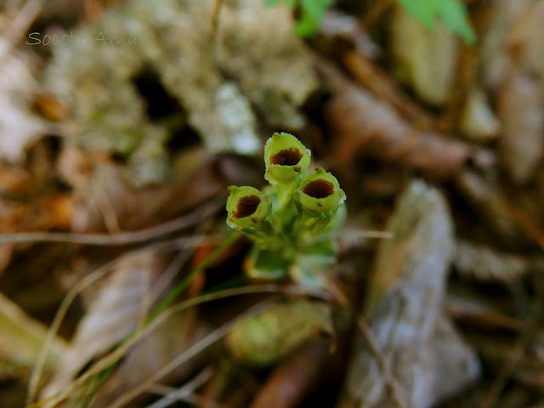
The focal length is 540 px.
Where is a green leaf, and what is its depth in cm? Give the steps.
Location: (278, 331)
Opposite edges: (229, 349), (331, 310)
Span in pixels = √((331 − 229)² + (349 − 310)²) = 109 px
Actual span ≈ 1.8 cm
Distance from the camera = focal length × actual span / span in pixels = 540 × 1.8 / 109 = 8.9 cm
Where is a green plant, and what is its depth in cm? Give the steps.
Location: (290, 216)
Opposite edges: (283, 133), (295, 280)
Span in pixels = √((295 − 283)² + (280 − 133)²) = 147 px
Actual span ≈ 2.0 cm
Distance from the camera = focal length × actual span / span in pixels = 540 × 2.0 / 147 = 7.3 cm
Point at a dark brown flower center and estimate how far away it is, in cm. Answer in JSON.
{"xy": [286, 157], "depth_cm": 6.8}
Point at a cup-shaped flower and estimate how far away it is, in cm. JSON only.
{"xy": [285, 158], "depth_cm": 6.8}
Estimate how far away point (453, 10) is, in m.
0.098
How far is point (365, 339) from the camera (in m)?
0.091
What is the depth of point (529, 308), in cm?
10.3
